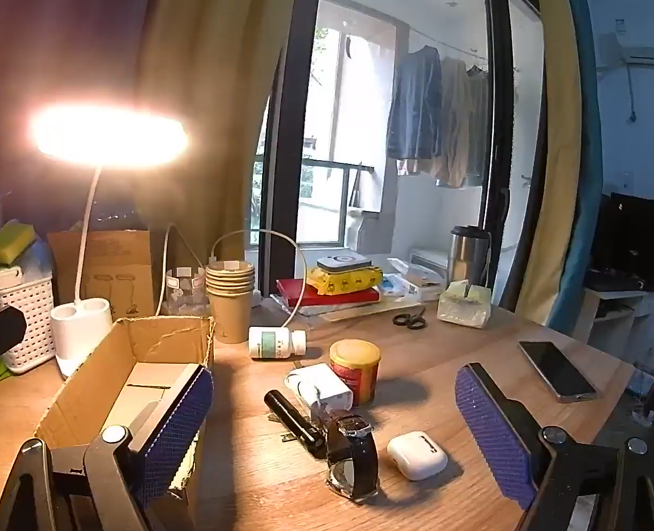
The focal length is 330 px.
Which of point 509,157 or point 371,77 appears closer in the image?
point 509,157

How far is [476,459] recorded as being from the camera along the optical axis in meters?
0.256

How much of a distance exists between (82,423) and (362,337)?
41.3cm

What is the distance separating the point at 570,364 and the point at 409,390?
0.271 metres

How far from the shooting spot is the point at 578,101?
82.5cm

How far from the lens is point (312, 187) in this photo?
2573 mm

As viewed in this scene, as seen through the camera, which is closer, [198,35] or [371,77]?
[198,35]

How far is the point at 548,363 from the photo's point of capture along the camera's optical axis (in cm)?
39.9

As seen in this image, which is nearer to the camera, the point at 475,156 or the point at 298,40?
the point at 298,40

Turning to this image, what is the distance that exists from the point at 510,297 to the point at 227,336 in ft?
3.619

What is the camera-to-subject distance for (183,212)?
545 mm

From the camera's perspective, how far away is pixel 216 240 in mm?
592

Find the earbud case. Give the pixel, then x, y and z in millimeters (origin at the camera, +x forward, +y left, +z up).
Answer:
(417, 454), at (245, -78, -163)

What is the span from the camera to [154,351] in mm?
374

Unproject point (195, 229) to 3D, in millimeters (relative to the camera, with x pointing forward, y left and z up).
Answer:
(563, 238, 66)

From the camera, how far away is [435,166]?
1.683 meters

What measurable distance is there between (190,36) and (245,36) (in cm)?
10.3

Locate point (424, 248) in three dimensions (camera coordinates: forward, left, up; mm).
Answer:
(2685, -817, 146)
